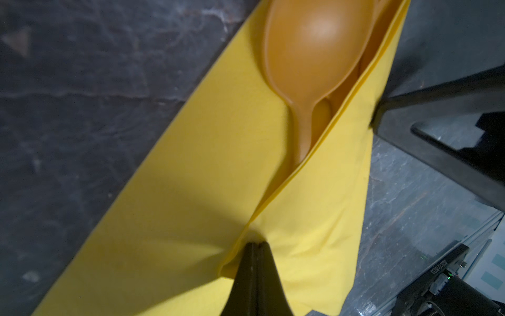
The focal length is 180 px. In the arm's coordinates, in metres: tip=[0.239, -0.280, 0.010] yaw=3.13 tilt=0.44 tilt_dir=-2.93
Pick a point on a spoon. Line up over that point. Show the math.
Spoon: at (316, 36)
Where the gripper would land: (253, 253)
Error right in the image: about 0.020 m
Error up in the image: about 0.094 m
Image right, in the arm's axes = (cos(yaw), sin(yaw)) = (cos(3.13), sin(3.13)) = (-1.000, 0.012)
Image up, in the arm's axes = (-sin(yaw), cos(yaw)) = (-0.012, -1.000)
Move = error right * image right + error up * image up = 0.020 * (-1.000, 0.012) + 0.094 * (-0.012, -1.000) = (-0.021, -0.094) m
New position = tip + move = (0.239, -0.280) + (-0.021, -0.094) = (0.218, -0.374) m
Distance to move = sqrt((-0.021)^2 + (-0.094)^2) = 0.096 m
Lined up before the move (within 0.02 m)? 0.096 >= 0.02, so no
